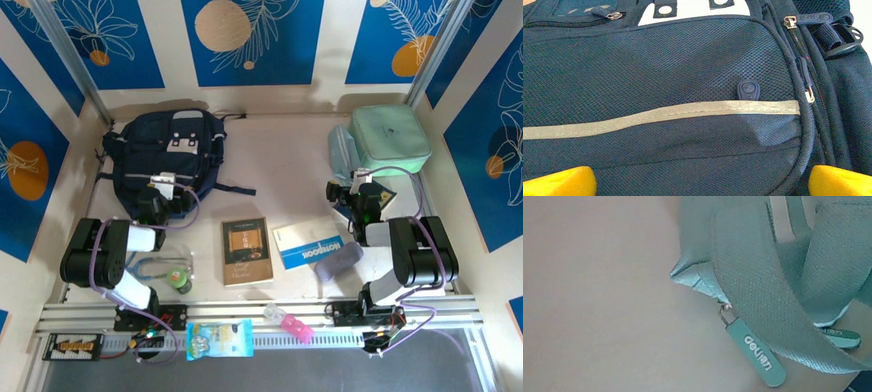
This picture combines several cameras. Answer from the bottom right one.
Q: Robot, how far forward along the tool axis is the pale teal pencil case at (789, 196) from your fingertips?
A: 9.8 cm
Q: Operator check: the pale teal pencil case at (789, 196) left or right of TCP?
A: right
